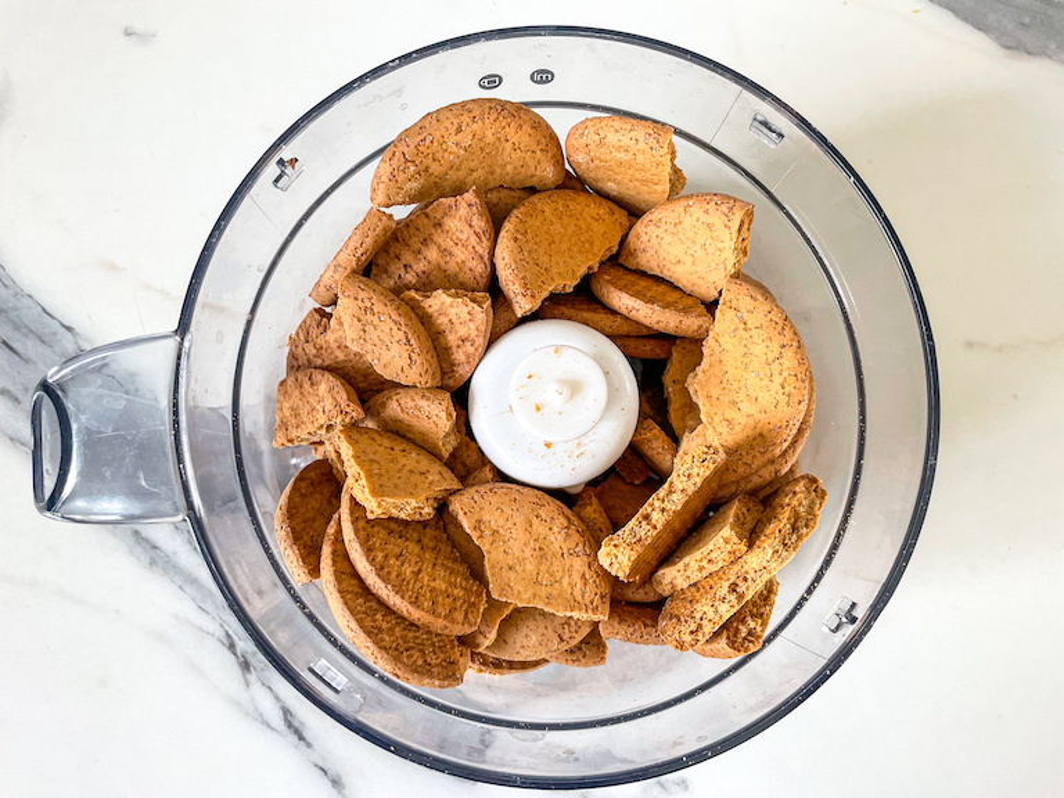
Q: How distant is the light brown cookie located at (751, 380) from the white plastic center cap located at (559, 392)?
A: 5.4 cm
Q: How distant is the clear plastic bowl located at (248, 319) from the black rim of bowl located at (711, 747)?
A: 19.2 cm
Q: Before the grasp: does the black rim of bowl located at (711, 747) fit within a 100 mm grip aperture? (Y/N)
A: N
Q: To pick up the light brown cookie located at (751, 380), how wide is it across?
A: 3.5 cm
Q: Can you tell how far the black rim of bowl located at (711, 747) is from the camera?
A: 38.8 cm
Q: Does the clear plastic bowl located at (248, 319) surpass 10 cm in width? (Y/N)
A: Y
